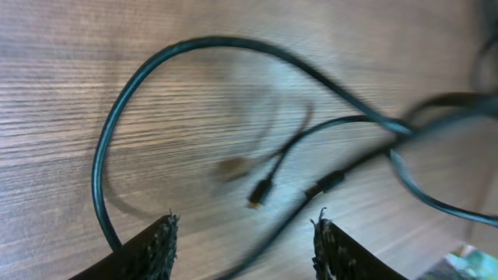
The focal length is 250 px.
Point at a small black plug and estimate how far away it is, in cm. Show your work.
Position in the image: (257, 198)
Edges: (251, 208), (269, 180)
Size in the image = sqrt((269 - 251)^2 + (208 - 180)^2) = 33 px
Physical size: about 3.0 cm
Distance from the camera = focal length * physical size / size in the image = 250 * 3.0 / 33 = 22.7 cm
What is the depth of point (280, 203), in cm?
24.3
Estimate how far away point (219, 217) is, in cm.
20.9
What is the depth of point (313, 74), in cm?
21.4
